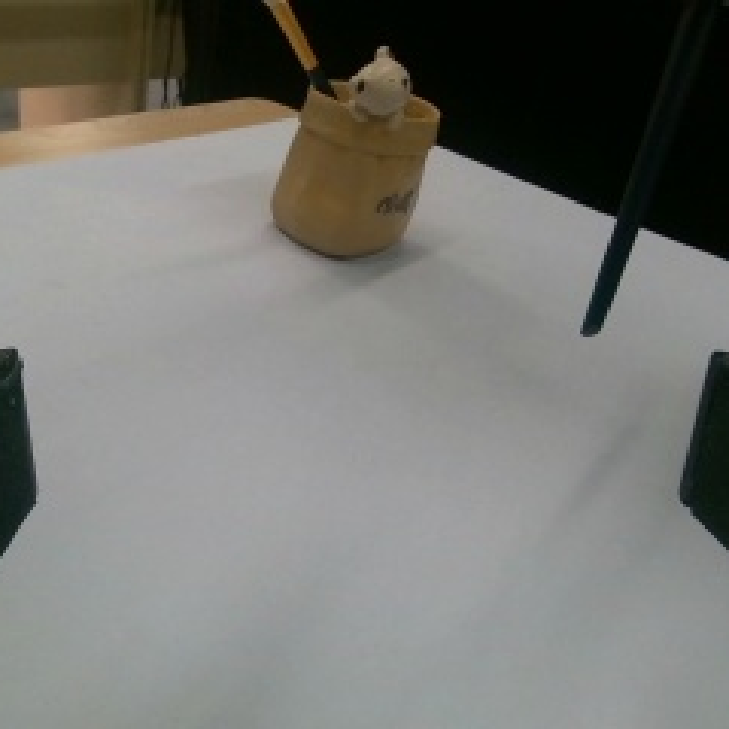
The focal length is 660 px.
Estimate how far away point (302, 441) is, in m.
0.24
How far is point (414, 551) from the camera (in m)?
0.21
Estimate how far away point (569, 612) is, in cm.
19.9
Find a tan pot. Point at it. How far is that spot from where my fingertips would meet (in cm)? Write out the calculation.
Where the fingertips would meet: pixel (348, 402), depth ≈ 11.2 cm
Tan pot: pixel (347, 183), depth ≈ 33.6 cm
Ahead = object depth − fingertip depth = 33.6 − 11.2 = 22.4 cm
Right of the fingertips ≈ 2.1 cm
Down from the fingertips ≈ -9.8 cm
Total distance = √(ahead² + right² + down²) = √(22.4² + 2.1² + (-9.8)²) = 24.5 cm
